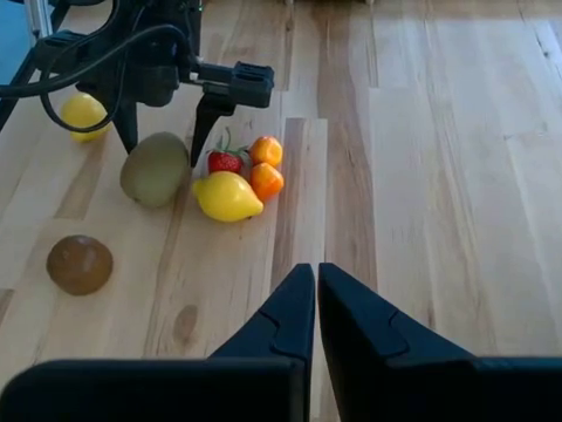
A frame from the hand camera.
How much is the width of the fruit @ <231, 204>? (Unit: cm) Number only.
4.4
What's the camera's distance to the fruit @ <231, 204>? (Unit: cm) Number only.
32.1
